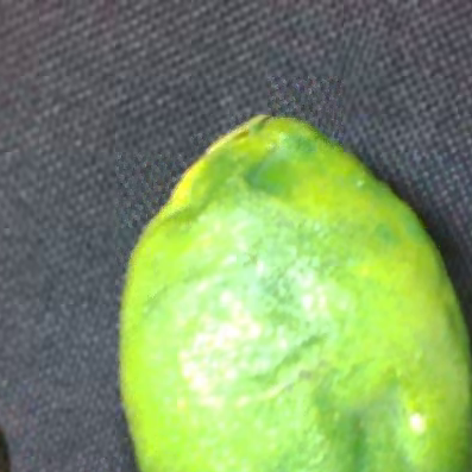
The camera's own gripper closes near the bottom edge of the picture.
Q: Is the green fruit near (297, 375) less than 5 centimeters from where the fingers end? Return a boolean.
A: true
